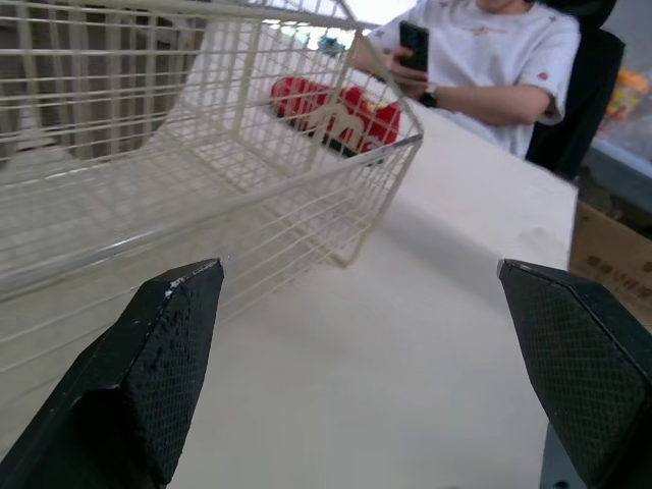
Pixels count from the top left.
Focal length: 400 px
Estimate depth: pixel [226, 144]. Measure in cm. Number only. 35.5
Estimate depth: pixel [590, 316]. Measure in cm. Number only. 6.8
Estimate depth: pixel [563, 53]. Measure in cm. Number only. 94.9
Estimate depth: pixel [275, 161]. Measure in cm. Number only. 34.8
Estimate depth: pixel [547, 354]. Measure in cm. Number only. 8.0
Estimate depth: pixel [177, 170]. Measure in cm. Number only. 31.9
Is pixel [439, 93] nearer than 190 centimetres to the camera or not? Yes
